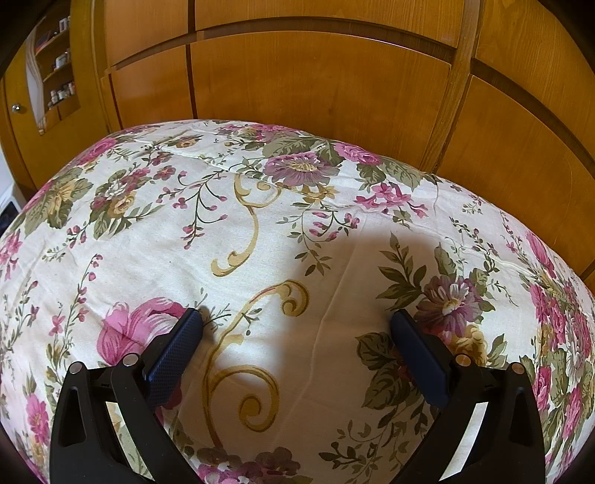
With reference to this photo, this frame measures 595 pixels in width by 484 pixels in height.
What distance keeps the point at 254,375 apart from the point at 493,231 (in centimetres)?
19.7

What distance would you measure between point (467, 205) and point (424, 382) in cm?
15.8

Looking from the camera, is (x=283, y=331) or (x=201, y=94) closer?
(x=283, y=331)

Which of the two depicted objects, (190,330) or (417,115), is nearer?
(190,330)

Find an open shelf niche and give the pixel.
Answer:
(61,63)

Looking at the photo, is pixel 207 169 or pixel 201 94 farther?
pixel 201 94

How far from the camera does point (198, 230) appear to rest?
11.7cm

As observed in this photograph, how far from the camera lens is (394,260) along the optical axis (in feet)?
0.369

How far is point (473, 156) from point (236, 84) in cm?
31.2

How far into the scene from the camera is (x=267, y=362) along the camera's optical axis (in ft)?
0.263

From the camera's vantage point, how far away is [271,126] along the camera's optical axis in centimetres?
22.4

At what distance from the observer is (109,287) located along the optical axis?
0.091 m

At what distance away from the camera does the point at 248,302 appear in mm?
93

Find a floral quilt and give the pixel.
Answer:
(297,242)

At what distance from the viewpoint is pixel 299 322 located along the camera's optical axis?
0.296 ft

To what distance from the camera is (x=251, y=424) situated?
0.219 feet

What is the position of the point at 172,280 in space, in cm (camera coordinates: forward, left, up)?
(9.7, 6.0, -1.5)

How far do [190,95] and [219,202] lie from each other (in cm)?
27.6

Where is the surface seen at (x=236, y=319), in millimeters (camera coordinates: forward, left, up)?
(89, 25, -29)
